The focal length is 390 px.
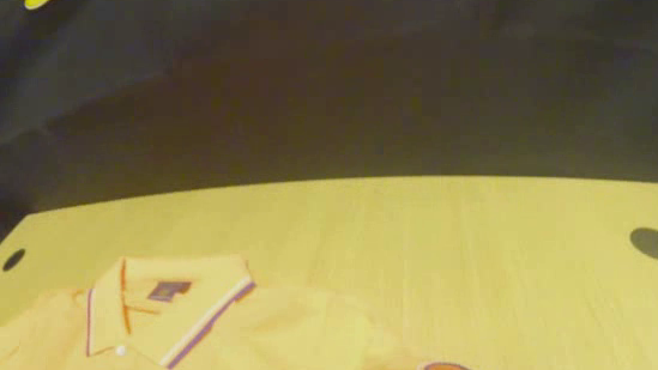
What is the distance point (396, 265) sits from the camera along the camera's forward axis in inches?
12.34

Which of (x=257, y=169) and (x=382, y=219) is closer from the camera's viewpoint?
(x=382, y=219)

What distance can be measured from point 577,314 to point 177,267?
36.1 centimetres

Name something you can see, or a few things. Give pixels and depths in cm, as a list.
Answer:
- table (652, 356): 15.5 cm

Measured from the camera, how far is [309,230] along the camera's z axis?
393 mm

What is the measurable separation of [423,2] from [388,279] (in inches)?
12.46

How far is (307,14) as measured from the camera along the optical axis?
0.389 meters

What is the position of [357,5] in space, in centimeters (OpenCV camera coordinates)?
(1.1, -21.9, 37.5)

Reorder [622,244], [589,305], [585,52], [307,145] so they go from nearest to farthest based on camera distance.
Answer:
[589,305] → [622,244] → [585,52] → [307,145]

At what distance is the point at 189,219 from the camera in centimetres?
46.6

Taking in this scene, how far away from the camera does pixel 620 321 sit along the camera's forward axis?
0.633ft

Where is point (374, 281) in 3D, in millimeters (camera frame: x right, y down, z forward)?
(35, 88, 297)

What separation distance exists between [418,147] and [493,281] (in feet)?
0.760

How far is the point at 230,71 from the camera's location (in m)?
0.439

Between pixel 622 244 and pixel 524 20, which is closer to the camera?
pixel 622 244

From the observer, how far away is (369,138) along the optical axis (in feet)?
1.512

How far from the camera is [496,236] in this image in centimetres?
32.9

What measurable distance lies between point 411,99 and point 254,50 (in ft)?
0.638
